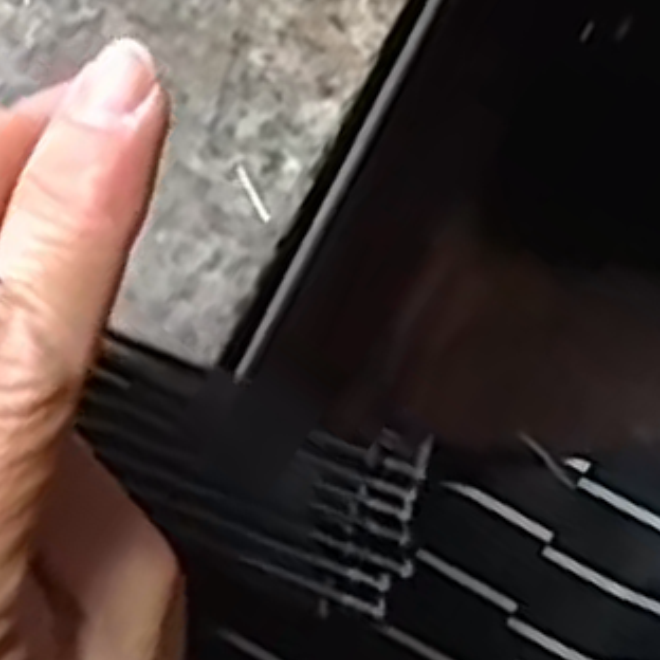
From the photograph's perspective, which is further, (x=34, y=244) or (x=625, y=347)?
(x=625, y=347)

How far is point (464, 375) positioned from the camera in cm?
109.5

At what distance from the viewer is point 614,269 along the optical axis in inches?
43.72

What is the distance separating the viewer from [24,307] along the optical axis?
6.87 inches

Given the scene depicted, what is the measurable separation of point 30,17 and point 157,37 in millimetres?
28

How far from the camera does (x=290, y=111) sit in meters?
0.306

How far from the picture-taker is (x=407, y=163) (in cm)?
105.1

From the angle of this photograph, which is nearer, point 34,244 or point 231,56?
point 34,244

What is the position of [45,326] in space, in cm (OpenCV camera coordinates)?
(-3.4, -0.1, 17.5)

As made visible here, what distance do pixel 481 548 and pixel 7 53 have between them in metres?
0.228

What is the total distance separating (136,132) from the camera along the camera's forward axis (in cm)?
18.0

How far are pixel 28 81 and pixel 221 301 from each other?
0.064 metres

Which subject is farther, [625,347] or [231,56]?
[625,347]

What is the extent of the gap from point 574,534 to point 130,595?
0.276m

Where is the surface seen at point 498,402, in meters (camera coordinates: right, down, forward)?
(0.126, 0.054, 1.099)

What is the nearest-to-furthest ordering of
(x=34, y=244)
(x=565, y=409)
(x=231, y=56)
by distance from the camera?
(x=34, y=244) → (x=231, y=56) → (x=565, y=409)

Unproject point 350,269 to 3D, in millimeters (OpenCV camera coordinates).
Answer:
(15, -45, 1074)

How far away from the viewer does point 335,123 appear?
306 millimetres

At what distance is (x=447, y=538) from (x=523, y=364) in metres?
0.643

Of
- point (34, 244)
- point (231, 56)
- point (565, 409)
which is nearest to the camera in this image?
point (34, 244)

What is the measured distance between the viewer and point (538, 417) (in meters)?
1.099

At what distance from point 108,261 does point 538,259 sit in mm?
935

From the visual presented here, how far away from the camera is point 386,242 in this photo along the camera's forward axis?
1068 millimetres
